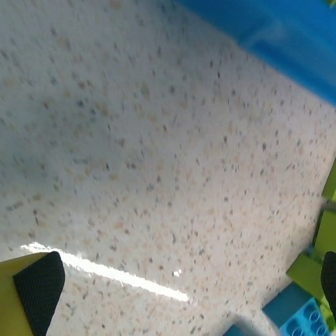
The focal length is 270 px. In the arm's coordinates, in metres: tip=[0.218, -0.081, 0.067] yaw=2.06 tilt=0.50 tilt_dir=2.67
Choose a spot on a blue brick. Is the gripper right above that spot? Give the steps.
Blue brick: at (308, 318)
Spot straight below the gripper: (148, 212)
Gap right in the picture: about 0.103 m
Gap up in the picture: about -0.085 m
Picture right, in the arm's axes = (cos(yaw), sin(yaw)) = (cos(2.06), sin(2.06)) = (-0.470, 0.883)
Picture up, in the arm's axes = (-sin(yaw), cos(yaw)) = (-0.883, -0.470)
Move = gap right * picture right + gap up * picture up = 0.103 * (-0.470, 0.883) + (-0.085) * (-0.883, -0.470) = (0.027, 0.131) m
Goal = tip + move = (0.218, -0.081) + (0.027, 0.131) = (0.245, 0.050) m
Length of the move = sqrt(0.027^2 + 0.131^2) = 0.134 m
Lined up (within 0.02 m)? 0.134 >= 0.02, so no
